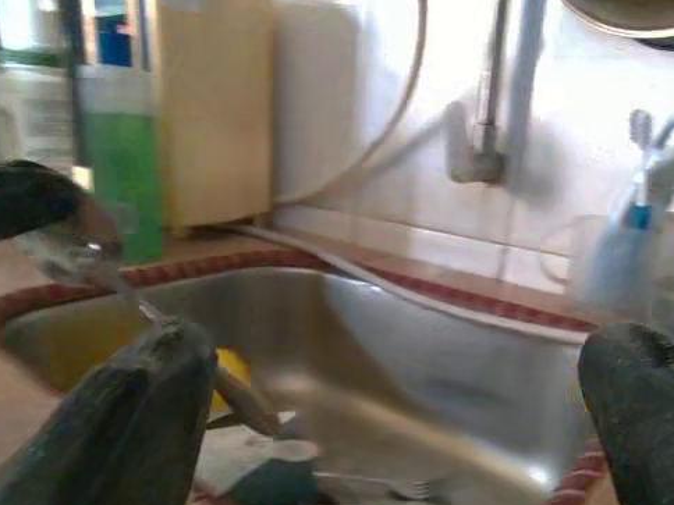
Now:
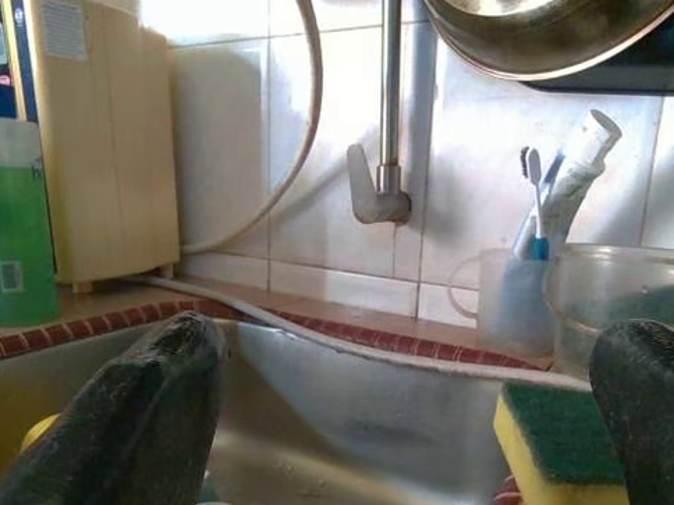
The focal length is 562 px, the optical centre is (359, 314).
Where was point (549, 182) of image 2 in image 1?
[658, 148]
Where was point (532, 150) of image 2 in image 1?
[643, 113]
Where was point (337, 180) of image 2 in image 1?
[431, 137]
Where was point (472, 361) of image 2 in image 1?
[558, 326]
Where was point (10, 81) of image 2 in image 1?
[128, 31]
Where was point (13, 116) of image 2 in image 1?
[129, 65]
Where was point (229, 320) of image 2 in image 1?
[315, 271]
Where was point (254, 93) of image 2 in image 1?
[352, 47]
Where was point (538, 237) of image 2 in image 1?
[639, 204]
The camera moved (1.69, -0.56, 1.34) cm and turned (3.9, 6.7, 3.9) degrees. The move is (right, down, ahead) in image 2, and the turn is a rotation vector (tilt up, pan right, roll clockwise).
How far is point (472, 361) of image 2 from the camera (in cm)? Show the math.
In image 1: (558, 326)
Lens distortion: small
Corrected for the turn = (558, 326) rotated by (-3.9, -6.7, -3.9) degrees = (489, 352)
Parallax in x = 489 − 472 = 17 px
Pixels from centre = 489 − 359 = 130 px
Depth = (focal length × move right − pixels from centre × move ahead) / parallax = (562 × 1.69 − 130 × 1.34) / 17 = (949.78 − 174.2) / 17 = 775.58 / 17 = 45.6 cm
